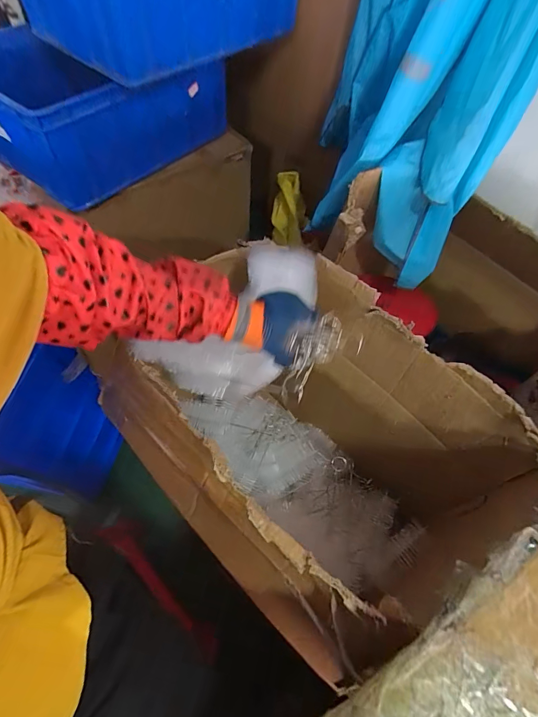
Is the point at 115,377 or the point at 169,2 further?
the point at 169,2

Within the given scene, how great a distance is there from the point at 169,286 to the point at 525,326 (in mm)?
1043

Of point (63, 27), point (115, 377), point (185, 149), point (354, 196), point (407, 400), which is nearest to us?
point (115, 377)

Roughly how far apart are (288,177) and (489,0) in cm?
74.7

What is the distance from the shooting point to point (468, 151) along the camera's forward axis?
2.495ft

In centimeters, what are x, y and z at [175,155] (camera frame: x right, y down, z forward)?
(-26.5, -58.0, 108.3)

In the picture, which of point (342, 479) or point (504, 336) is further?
point (504, 336)

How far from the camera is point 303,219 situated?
1.48 meters

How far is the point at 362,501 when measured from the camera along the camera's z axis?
761 mm

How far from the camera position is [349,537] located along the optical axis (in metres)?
0.74

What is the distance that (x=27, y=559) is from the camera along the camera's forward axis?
1.091 feet

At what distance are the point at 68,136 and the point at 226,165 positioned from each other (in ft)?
1.56

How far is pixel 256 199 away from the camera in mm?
1681

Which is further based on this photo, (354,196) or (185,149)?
(185,149)

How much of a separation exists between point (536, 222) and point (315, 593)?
39.36 inches

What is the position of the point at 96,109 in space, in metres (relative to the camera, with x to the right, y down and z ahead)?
(-0.389, -0.562, 0.864)

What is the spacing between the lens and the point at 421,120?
0.80 m

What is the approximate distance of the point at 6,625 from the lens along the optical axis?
0.955ft

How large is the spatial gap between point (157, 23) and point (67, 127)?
29.5cm

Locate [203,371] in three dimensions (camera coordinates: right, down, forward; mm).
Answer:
(-96, 20, 551)

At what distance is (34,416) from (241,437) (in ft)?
1.35

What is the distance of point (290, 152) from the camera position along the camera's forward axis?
4.734 feet

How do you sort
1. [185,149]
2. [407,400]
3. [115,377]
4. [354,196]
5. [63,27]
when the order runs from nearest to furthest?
[115,377]
[407,400]
[354,196]
[63,27]
[185,149]
